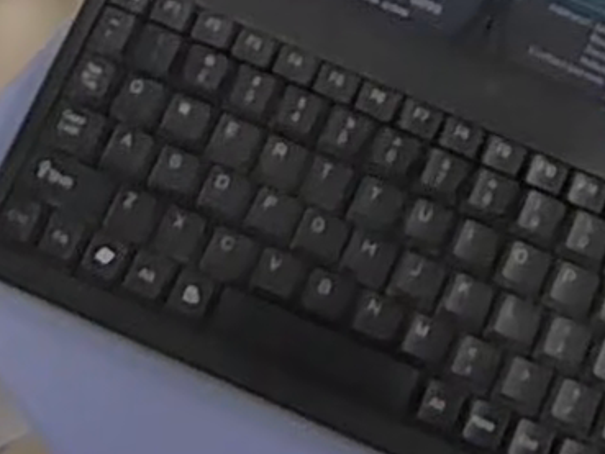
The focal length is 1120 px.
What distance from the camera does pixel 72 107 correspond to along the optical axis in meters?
0.42

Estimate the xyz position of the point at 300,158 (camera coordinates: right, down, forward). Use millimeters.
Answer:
(0, -25, 408)

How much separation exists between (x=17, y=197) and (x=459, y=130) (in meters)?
0.16

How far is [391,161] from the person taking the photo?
0.40 meters

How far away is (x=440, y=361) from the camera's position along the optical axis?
1.297 ft

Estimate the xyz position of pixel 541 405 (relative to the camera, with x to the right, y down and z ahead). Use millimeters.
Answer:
(84, 63, 391)

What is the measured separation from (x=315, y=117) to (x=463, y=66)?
0.06 m

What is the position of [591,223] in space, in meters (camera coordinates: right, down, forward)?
(0.104, -0.001, 0.395)

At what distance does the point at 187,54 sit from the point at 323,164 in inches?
2.55

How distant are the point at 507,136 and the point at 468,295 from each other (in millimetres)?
59

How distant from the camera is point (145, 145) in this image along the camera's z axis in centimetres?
41.3

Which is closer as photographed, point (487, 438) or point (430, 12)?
point (487, 438)

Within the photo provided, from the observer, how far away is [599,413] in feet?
1.28

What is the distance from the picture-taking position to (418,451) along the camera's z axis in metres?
0.40

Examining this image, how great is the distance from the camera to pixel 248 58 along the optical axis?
0.41 meters

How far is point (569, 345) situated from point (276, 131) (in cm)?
13.0

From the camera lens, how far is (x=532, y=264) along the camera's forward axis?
0.40 metres

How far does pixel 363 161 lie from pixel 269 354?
76 millimetres

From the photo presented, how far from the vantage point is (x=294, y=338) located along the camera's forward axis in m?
0.40
